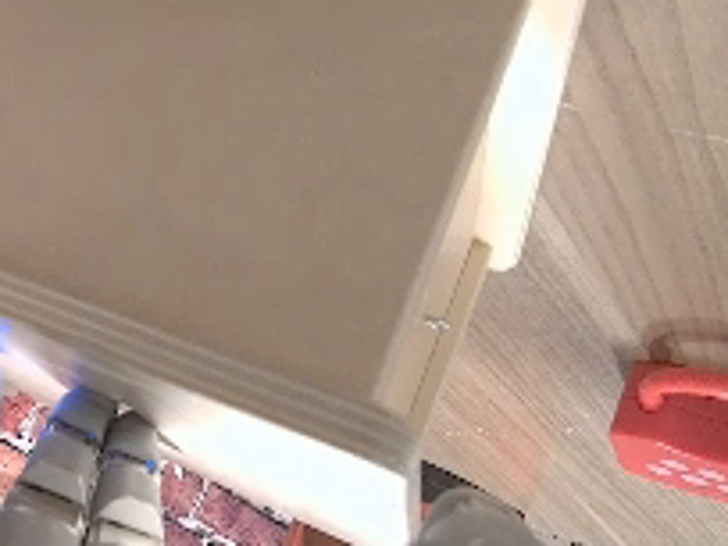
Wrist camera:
* **the box at pixel [187, 112] camera distance:** 132 millimeters.
* **estimated depth of the surface at [455, 105]:** 134 millimeters.
* **the surface at [508, 483]-the surface at [708, 223] closer to camera:** The surface at [708, 223].
* **distance from camera to the surface at [433, 94]:** 135 millimeters.
* **viewer distance to the surface at [686, 251]:** 275 millimeters.
* **the surface at [315, 112] distance from the box at pixel [187, 112]:** 21 millimeters.
* **the surface at [208, 219] distance from lens:** 124 millimeters.
* **sensor-to-surface at [315, 112] distance:** 131 millimeters.
